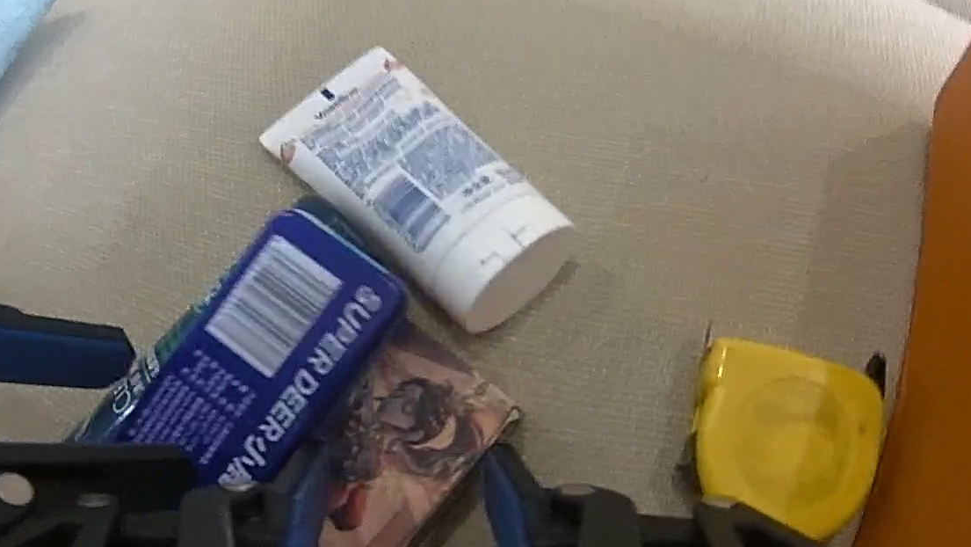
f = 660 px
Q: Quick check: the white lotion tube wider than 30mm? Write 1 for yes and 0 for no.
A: 1
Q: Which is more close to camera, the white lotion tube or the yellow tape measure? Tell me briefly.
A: the yellow tape measure
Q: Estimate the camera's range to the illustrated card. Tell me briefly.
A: Roughly 147mm.
